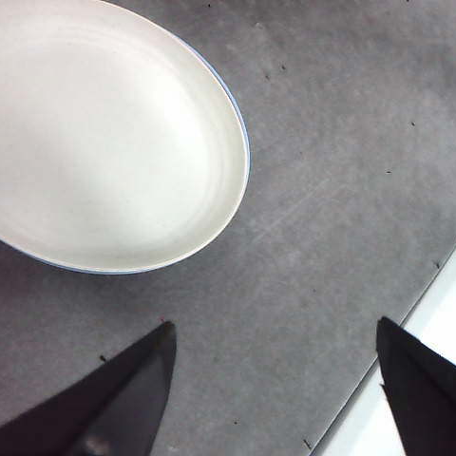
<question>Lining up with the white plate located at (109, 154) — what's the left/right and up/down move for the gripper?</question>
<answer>Left by 117 millimetres and up by 15 millimetres</answer>
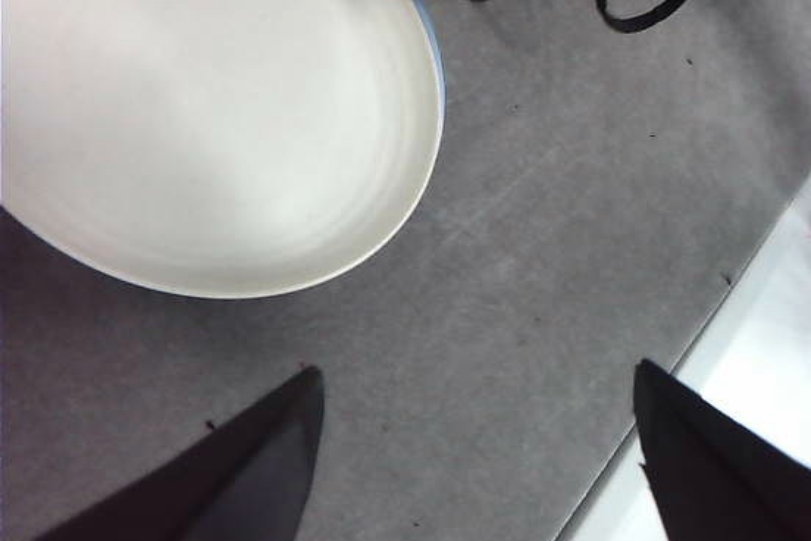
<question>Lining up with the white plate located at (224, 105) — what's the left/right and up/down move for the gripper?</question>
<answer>Left by 109 millimetres and up by 19 millimetres</answer>
